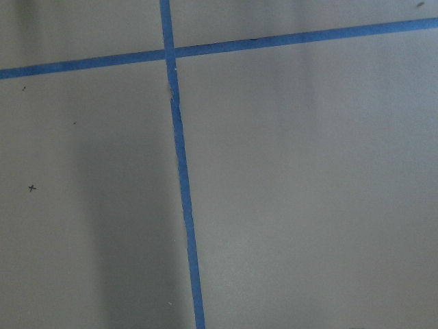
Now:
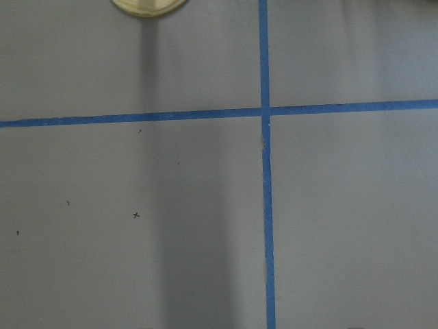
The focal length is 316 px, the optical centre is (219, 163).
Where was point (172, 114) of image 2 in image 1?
[60, 65]
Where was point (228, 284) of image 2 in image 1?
[146, 253]
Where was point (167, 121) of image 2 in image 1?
[55, 74]
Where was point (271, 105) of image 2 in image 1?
[175, 45]
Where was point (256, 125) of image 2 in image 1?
[161, 71]
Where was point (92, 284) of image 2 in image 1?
out of view
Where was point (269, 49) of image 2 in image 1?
out of view
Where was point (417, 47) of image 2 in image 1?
out of view
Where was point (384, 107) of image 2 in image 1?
[303, 39]
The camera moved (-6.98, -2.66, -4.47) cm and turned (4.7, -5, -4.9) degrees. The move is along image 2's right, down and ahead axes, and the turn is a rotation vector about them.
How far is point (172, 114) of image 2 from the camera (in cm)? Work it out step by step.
In image 1: (60, 65)
Lens distortion: small
Without the rotation = (60, 65) rotated by (-4.7, 5, 4.9) degrees = (103, 85)
Parallax in x = 103 - 172 = -69 px
Pixels from centre = 103 - 219 = -116 px
Depth = (focal length × move right - pixels from centre × move ahead) / parallax = (316 × (-6.98) - (-116) × (-4.47)) / (-69) = (-2205.68 - 518.52) / (-69) = -2724.2 / (-69) = 39.5 cm
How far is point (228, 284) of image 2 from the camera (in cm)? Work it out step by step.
In image 1: (146, 253)
Lens distortion: small
Without the rotation = (146, 253) rotated by (-4.7, 5, 4.9) degrees = (164, 274)
Parallax in x = 164 - 228 = -64 px
Pixels from centre = 164 - 219 = -55 px
Depth = (focal length × move right - pixels from centre × move ahead) / parallax = (316 × (-6.98) - (-55) × (-4.47)) / (-64) = (-2205.68 - 245.85) / (-64) = -2451.53 / (-64) = 38.3 cm
